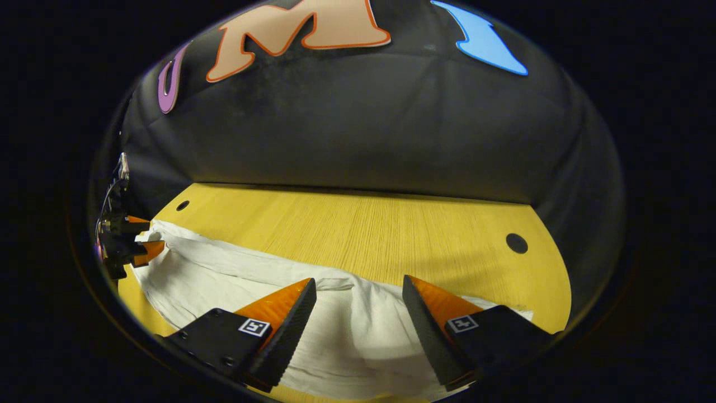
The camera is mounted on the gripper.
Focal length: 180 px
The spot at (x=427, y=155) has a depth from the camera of 0.276 meters.
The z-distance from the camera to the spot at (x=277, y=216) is 0.313 meters.
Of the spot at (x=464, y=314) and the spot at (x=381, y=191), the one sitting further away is the spot at (x=381, y=191).
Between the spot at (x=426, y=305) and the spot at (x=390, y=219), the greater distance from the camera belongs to the spot at (x=390, y=219).
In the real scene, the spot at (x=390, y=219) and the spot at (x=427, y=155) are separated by 0.140 meters, point to point.
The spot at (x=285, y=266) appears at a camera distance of 0.224 meters.
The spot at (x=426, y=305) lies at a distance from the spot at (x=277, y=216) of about 0.298 meters.
